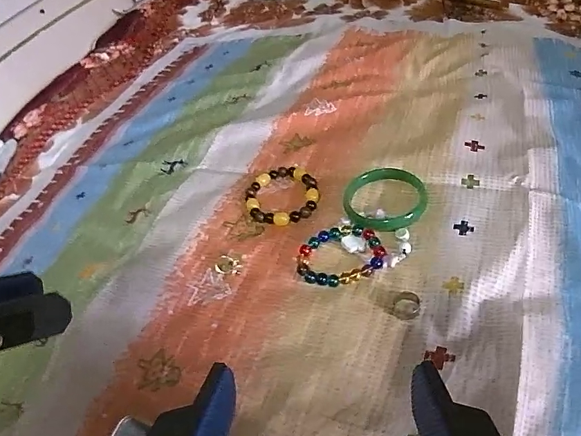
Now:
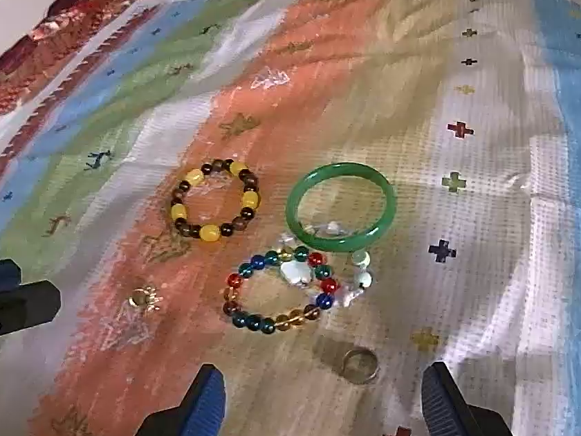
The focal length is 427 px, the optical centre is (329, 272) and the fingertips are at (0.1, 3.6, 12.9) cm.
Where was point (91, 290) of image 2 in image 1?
[177, 261]
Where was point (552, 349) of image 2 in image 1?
[550, 294]
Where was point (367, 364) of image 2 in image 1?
[411, 306]
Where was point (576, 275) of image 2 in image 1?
[566, 243]
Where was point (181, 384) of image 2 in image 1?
[262, 324]
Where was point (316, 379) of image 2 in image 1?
[372, 316]
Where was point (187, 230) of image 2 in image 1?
[261, 216]
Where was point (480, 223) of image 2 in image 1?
[491, 209]
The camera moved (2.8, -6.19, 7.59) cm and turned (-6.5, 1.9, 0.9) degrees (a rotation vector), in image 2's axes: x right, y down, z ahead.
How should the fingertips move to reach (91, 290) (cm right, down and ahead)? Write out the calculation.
In image 1: (177, 261)
Lens distortion: large, but it has little effect on this depth
Corrected for the turn = (177, 261) rotated by (6.5, -1.9, -0.9) degrees = (159, 214)
Disparity in y = 214 − 290 = -76 px
Pixels from centre = 214 − 272 = -58 px
Depth = (focal length × move down − pixels from centre × move ahead) / disparity = (427 × (-6.19) − (-58) × 7.59) / (-76) = (-2643.13 − (-440.22)) / (-76) = -2202.91 / (-76) = 29.0 cm
Right of the camera ≈ -18.3 cm
Down from the camera ≈ 1.3 cm
From the fingertips = (right, down, depth) − fingertips = (-18.3, 1.3, 29.0) − (0.1, 3.6, 12.9) = (-18.4, -2.3, 16.1) cm
If I closed now, would that point be between the fingertips? no
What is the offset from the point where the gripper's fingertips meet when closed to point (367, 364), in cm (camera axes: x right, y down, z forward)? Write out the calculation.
In image 1: (411, 306)
Lens distortion: small
Corrected for the turn = (411, 306) rotated by (6.5, -1.9, -0.9) degrees = (396, 256)
Disparity in y = 256 − 364 = -108 px
Pixels from centre = 256 − 272 = -16 px
Depth = (focal length × move down − pixels from centre × move ahead) / disparity = (427 × (-6.19) − (-16) × 7.59) / (-108) = (-2643.13 − (-121.44)) / (-108) = -2521.69 / (-108) = 23.3 cm
Right of the camera = (x − centre x) × depth / focal length = (367 − 329) × 23.3 / 427 = 2.1 cm
Down from the camera = (y − centre y) × depth / focal length = (364 − 272) × 23.3 / 427 = 5.0 cm
From the fingertips = (right, down, depth) − fingertips = (2.1, 5.0, 23.3) − (0.1, 3.6, 12.9) = (2.0, 1.4, 10.4) cm
If I closed now, would that point be between the fingertips? no
